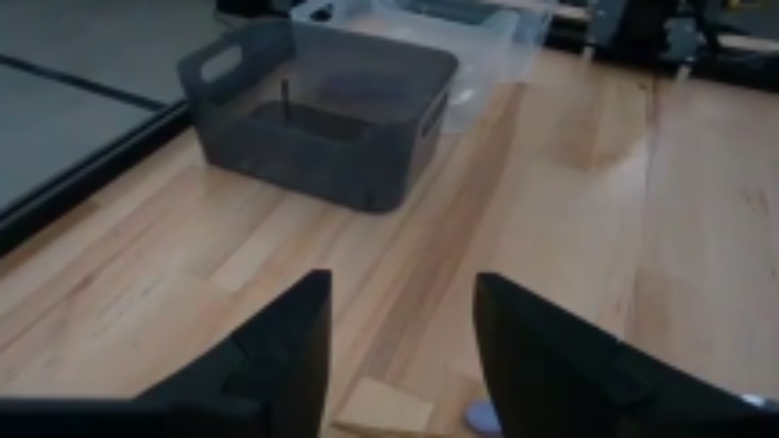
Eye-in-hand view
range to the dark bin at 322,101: 52.2 cm
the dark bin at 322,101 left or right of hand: Left
